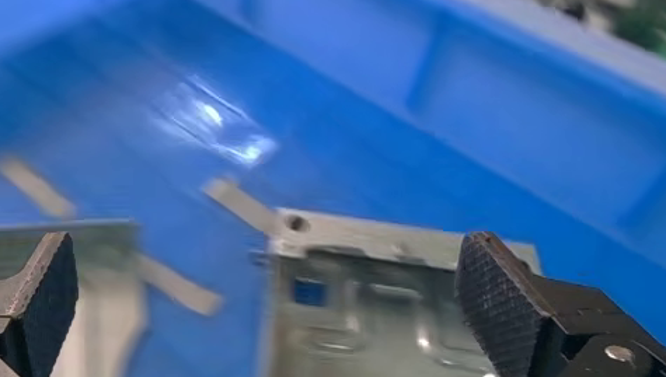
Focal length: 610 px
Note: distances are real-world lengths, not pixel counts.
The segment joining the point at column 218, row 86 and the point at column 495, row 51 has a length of 5.7 inches.
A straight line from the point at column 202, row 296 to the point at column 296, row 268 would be 1.6 inches long.
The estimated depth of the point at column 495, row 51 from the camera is 11.9 inches.
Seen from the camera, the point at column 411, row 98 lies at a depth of 13.4 inches.
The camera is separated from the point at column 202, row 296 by 9.8 inches.
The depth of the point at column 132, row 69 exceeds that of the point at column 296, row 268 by 3.6 inches.
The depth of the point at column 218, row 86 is 13.5 inches.
